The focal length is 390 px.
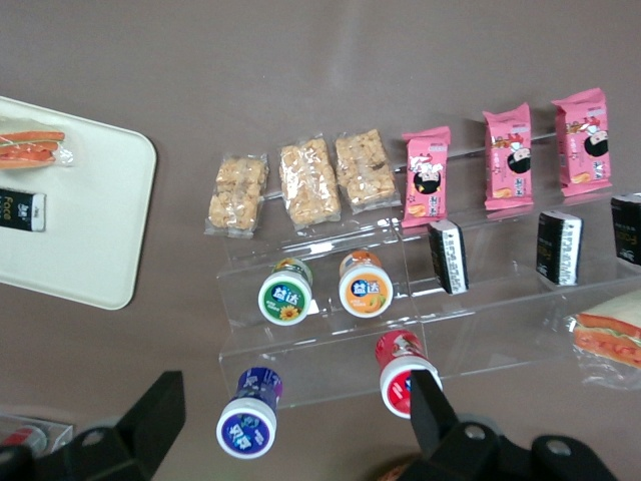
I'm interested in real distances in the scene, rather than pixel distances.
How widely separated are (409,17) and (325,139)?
7.53 inches

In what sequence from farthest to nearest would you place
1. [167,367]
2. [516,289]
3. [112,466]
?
[167,367] → [516,289] → [112,466]

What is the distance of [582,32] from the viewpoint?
498 mm

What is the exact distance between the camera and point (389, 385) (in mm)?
348

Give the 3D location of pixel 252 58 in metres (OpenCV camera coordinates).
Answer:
(-0.097, -0.245, 0.516)

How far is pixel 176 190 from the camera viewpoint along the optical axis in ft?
1.809

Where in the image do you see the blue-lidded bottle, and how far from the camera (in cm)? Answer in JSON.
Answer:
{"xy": [247, 423], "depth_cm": 35.7}

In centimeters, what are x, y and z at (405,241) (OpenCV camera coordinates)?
(11.1, 0.0, 53.4)

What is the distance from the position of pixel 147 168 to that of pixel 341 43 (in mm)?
318

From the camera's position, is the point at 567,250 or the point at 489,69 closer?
the point at 567,250

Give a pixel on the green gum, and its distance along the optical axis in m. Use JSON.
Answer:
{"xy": [285, 301], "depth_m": 0.399}

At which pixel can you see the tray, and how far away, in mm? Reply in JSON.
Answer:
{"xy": [85, 247], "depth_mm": 567}

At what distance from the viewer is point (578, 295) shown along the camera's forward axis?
483mm

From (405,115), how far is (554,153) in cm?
20.8

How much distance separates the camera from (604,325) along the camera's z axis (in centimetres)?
38.1

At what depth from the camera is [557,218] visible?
16.31 inches

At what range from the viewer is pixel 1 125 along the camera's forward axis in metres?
0.515

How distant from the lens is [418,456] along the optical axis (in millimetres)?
613

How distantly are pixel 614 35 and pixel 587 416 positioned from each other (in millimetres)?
551

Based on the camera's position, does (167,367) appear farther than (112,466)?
Yes
